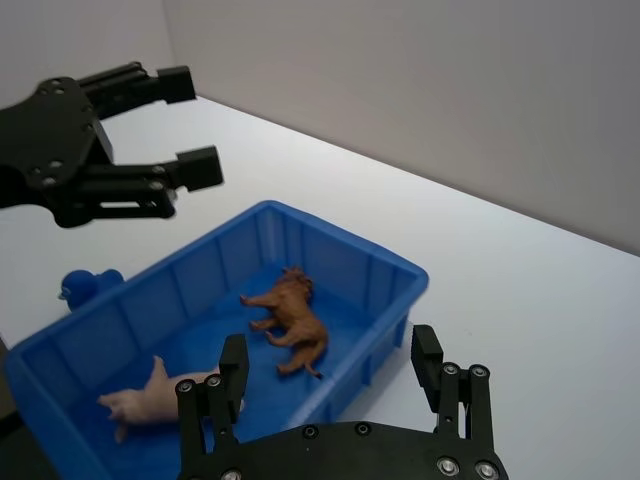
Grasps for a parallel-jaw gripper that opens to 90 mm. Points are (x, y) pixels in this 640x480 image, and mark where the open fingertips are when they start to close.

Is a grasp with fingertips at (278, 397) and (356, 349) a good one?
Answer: No

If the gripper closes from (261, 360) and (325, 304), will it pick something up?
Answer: Yes

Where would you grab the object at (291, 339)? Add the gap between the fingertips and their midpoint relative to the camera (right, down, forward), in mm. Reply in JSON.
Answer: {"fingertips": [[252, 350], [321, 313]], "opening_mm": 68, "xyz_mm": [-24, 78, 336]}

